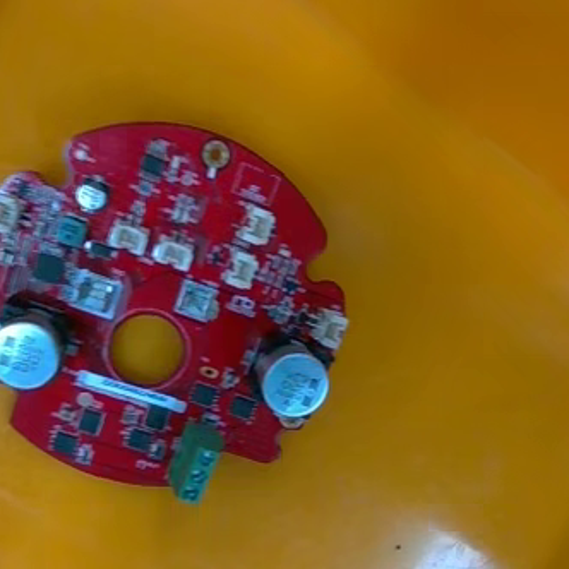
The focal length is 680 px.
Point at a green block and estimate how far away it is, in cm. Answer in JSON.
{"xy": [197, 453], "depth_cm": 16.4}
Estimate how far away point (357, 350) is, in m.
0.185
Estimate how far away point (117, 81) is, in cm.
16.5
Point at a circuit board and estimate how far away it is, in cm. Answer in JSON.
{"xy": [47, 293], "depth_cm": 16.2}
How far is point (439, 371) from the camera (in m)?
0.190
